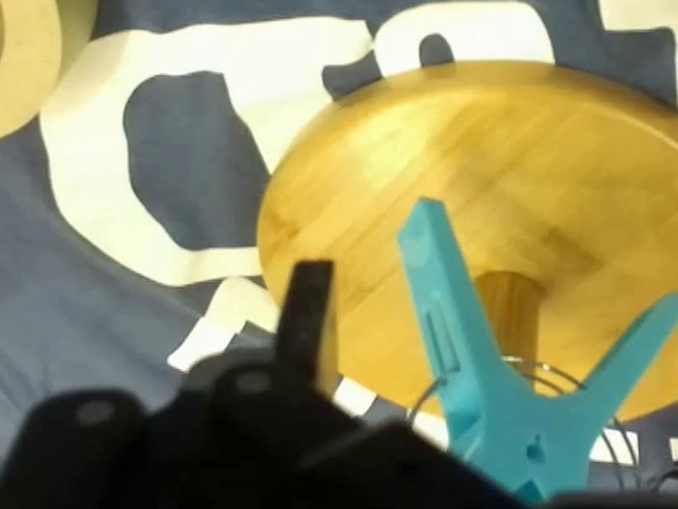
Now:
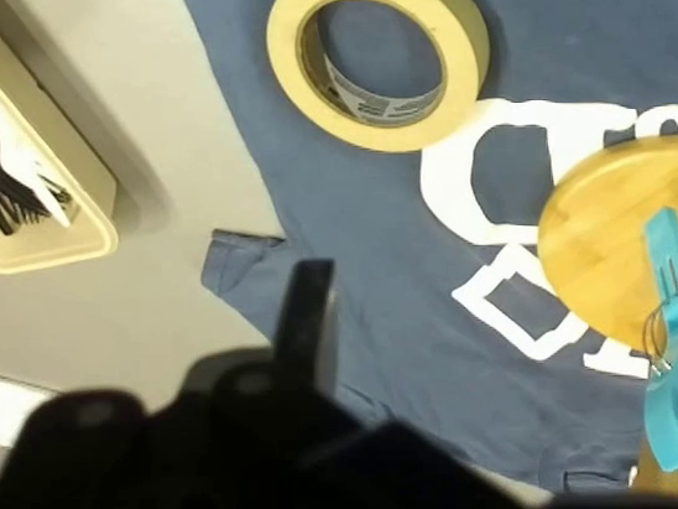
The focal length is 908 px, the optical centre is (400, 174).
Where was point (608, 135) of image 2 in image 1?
[331, 76]
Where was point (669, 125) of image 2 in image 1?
[434, 46]
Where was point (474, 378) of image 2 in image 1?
hidden
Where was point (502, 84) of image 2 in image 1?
[130, 1]
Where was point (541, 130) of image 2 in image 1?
[216, 80]
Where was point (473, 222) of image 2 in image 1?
[157, 250]
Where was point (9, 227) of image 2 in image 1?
out of view
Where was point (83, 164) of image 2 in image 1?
out of view
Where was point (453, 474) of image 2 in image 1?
on the gripper
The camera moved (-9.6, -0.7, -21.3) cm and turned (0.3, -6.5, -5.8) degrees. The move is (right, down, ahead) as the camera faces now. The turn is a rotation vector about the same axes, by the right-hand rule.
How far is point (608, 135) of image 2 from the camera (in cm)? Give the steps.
In image 1: (331, 76)
Lens distortion: small
Without the rotation = (331, 76) rotated by (-0.3, 6.5, 5.8) degrees = (444, 80)
Shift in x = 444 - 608 = -164 px
Pixels from centre = 444 - 400 = 44 px
Depth = (focal length × move right - pixels from centre × move ahead) / shift = (908 × (-9.6) - 44 × (-21.3)) / (-164) = (-8716.8 - (-937.2)) / (-164) = -7779.6 / (-164) = 47.4 cm
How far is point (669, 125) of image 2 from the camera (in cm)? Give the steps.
In image 1: (434, 46)
Lens distortion: small
Without the rotation = (434, 46) rotated by (-0.3, 6.5, 5.8) degrees = (551, 59)
Shift in x = 551 - 669 = -118 px
Pixels from centre = 551 - 400 = 151 px
Depth = (focal length × move right - pixels from centre × move ahead) / shift = (908 × (-9.6) - 151 × (-21.3)) / (-118) = (-8716.8 - (-3216.3)) / (-118) = -5500.5 / (-118) = 46.6 cm
